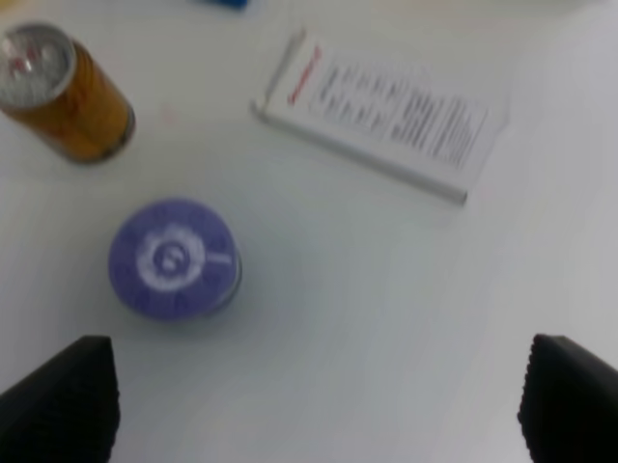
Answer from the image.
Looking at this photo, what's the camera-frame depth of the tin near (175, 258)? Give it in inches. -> The tin near (175, 258) sits about 13.7 in away.
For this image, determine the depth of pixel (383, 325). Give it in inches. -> It's roughly 15.1 in from the lens.
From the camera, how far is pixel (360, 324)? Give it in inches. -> It's about 15.2 in away.
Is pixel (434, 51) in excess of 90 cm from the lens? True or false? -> False.
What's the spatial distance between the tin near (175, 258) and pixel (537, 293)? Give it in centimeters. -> About 23.2 cm, straight-line.
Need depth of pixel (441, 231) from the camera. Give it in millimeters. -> 398 mm, roughly.
